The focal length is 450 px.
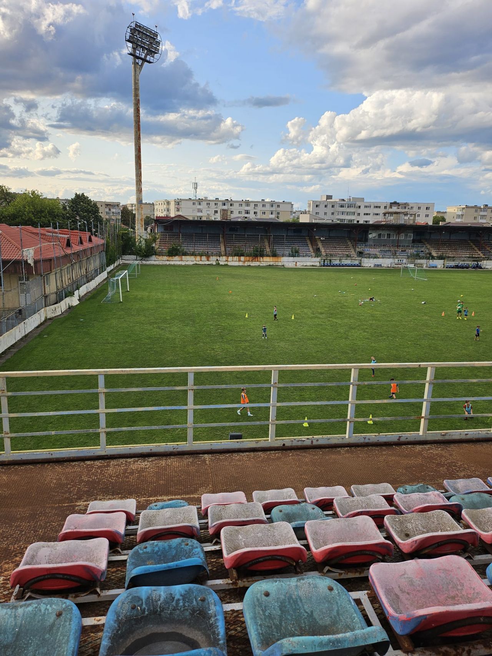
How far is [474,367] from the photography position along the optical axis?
1922cm

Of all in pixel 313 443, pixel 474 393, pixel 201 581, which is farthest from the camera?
pixel 474 393

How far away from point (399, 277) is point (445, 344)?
35.1 meters

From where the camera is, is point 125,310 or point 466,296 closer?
point 125,310

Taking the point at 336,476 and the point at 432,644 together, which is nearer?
the point at 432,644

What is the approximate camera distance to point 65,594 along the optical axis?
302 centimetres

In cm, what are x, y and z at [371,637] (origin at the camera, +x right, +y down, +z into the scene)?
(60, 148, 216)

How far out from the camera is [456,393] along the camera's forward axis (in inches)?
640

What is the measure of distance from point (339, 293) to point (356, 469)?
36.2m

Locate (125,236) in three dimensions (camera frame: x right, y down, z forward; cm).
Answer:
(-1730, -1312, 6519)

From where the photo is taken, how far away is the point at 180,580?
2.94 meters

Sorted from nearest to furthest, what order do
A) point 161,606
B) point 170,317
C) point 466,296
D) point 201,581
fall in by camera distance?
point 161,606 < point 201,581 < point 170,317 < point 466,296

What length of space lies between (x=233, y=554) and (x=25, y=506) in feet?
8.84

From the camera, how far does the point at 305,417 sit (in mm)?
13914

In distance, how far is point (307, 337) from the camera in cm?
2428

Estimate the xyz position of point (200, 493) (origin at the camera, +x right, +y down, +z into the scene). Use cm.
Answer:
(-50, 182, 496)

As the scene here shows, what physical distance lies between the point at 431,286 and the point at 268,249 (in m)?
36.9

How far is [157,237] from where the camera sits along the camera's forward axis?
2990 inches

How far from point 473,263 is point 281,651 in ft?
265

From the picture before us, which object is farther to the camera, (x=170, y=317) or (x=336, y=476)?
(x=170, y=317)

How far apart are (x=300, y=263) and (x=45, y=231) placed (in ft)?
134

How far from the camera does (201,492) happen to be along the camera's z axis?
4980 mm

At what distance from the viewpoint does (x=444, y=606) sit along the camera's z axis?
2.52m
